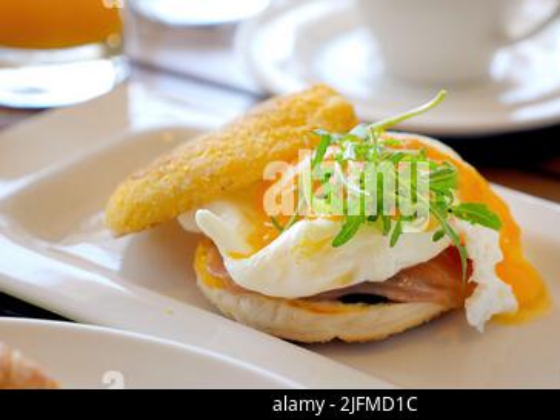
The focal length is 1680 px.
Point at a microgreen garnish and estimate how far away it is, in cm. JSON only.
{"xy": [397, 193], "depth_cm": 55.1}
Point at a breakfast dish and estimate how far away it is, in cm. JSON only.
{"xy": [325, 242], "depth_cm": 54.5}
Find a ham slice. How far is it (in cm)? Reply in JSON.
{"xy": [396, 288], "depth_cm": 55.9}
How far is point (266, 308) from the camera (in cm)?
55.6
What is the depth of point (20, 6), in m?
0.753
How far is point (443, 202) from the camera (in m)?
0.553
